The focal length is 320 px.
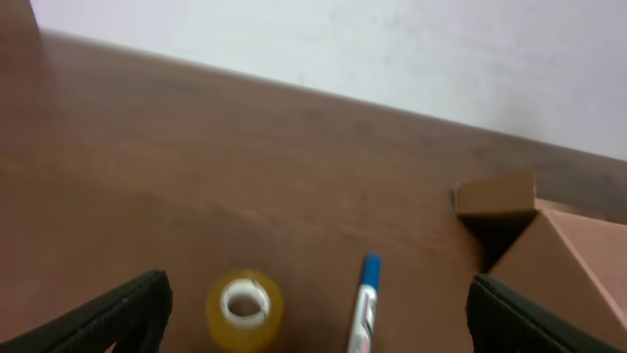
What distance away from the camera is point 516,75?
52.8cm

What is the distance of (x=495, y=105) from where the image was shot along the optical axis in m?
0.56

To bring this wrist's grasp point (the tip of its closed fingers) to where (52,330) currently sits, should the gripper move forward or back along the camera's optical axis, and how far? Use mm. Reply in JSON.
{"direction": "back", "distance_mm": 35}

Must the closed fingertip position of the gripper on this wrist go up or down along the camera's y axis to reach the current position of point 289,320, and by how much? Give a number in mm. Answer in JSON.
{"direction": "down", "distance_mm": 76}

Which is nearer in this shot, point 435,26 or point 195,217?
point 195,217

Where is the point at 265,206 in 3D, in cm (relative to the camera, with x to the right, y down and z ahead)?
(-5.4, 3.1, 33.6)

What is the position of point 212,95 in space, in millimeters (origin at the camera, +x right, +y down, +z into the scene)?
(-167, -130, 507)

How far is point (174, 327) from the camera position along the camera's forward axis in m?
0.22

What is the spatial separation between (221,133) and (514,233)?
37.9 centimetres

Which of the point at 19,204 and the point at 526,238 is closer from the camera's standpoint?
the point at 526,238

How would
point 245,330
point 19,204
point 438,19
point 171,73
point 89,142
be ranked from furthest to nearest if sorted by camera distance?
1. point 171,73
2. point 438,19
3. point 89,142
4. point 19,204
5. point 245,330

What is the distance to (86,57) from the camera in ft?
1.76

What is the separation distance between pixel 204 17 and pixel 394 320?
54.0 cm

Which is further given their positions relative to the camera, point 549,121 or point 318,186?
point 549,121

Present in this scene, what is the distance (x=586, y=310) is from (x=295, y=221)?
0.23 metres

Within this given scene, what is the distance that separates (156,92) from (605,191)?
71.9 centimetres

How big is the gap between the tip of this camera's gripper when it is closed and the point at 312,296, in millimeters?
180

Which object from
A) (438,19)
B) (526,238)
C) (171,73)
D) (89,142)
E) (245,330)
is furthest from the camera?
(171,73)

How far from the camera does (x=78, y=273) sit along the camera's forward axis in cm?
24.1

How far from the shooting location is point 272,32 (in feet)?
1.76

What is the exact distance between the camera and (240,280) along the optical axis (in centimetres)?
24.2

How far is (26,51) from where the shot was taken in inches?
20.15

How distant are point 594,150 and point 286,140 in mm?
583

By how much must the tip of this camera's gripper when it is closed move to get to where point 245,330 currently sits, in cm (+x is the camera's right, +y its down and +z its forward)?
(-4.7, 7.0, 11.8)

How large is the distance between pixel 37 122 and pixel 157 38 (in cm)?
27.0

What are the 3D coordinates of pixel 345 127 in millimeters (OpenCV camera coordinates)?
(46, -78, 505)

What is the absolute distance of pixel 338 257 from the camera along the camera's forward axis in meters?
0.30
